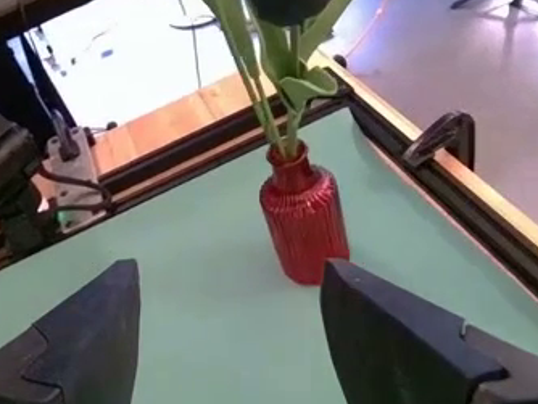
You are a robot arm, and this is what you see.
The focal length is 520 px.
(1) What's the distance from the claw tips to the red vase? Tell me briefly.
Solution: From the fingertips, the distance to the red vase comes to 0.287 m.
